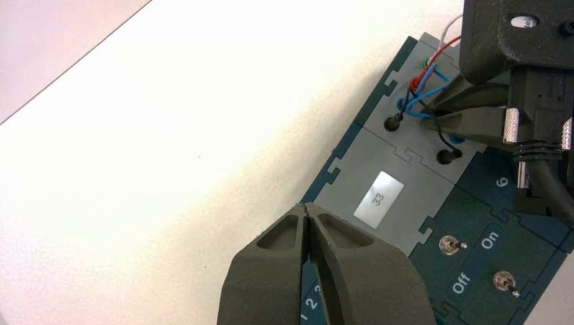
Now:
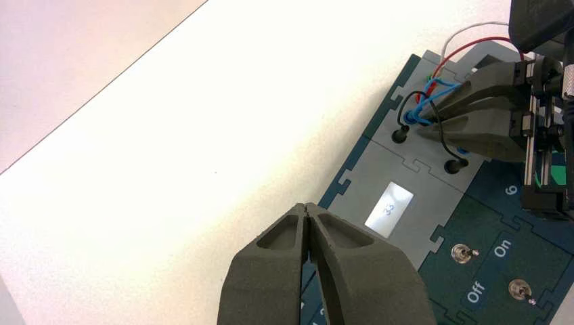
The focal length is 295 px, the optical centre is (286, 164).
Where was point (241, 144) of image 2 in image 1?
[226, 127]
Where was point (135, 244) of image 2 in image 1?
[114, 229]
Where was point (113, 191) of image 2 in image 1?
[90, 175]
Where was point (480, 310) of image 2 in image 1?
[464, 300]
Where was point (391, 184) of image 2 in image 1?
[382, 174]
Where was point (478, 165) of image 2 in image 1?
[471, 156]
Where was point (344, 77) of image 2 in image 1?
[335, 58]
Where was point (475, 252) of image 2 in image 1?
[463, 244]
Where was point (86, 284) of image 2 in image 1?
[63, 270]
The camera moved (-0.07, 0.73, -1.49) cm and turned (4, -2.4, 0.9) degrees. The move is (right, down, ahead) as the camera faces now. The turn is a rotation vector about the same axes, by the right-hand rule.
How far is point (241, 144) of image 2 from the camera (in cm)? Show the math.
Same point in image 1: (226, 127)
Lens distortion: small
Corrected for the turn = (226, 127) rotated by (-4, 2.4, -0.9) degrees = (239, 149)
Disparity in y = 149 - 144 = 5 px, too small to triangulate
Depth by eye ≈ 41.0 cm
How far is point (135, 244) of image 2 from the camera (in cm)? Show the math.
Same point in image 1: (114, 229)
Lens distortion: small
Corrected for the turn = (114, 229) rotated by (-4, 2.4, -0.9) degrees = (128, 252)
Disparity in y = 252 - 244 = 8 px, too small to triangulate
Depth by eye ≈ 41.2 cm
